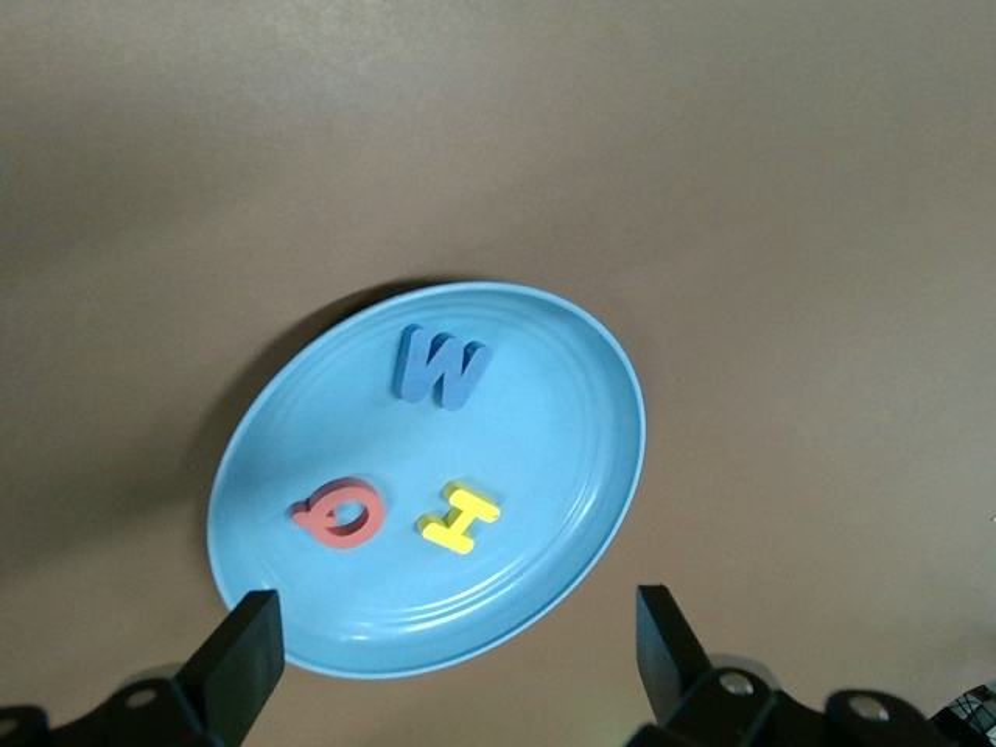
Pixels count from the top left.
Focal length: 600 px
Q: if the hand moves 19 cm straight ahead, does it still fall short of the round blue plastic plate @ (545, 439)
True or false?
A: False.
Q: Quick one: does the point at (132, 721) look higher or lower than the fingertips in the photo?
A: Lower.
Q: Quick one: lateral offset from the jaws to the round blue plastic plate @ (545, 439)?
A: Right 3.3 cm.
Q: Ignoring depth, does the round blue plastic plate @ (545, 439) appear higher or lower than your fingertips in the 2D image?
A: Higher.
